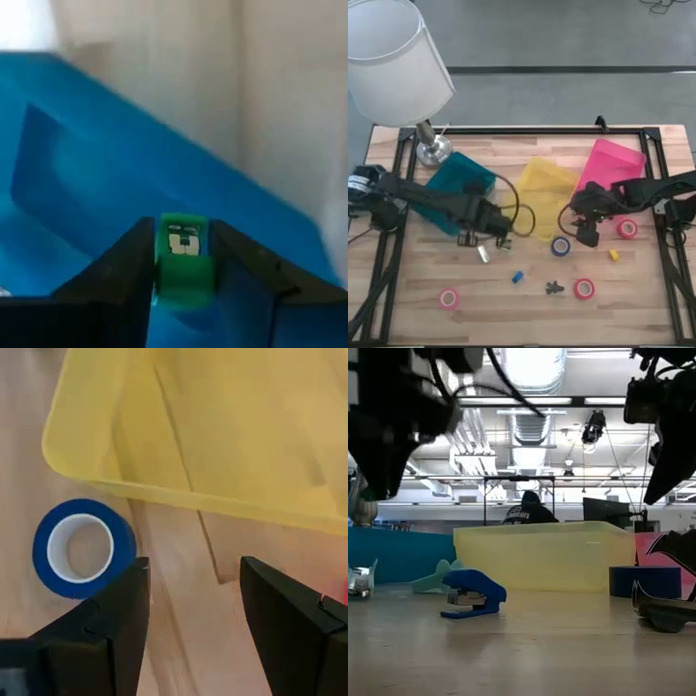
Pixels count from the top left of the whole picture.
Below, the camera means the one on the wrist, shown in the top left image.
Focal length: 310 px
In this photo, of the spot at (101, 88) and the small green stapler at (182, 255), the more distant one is the spot at (101, 88).
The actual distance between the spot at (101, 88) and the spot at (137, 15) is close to 2 in.
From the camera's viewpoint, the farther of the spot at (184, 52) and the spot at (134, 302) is the spot at (184, 52).
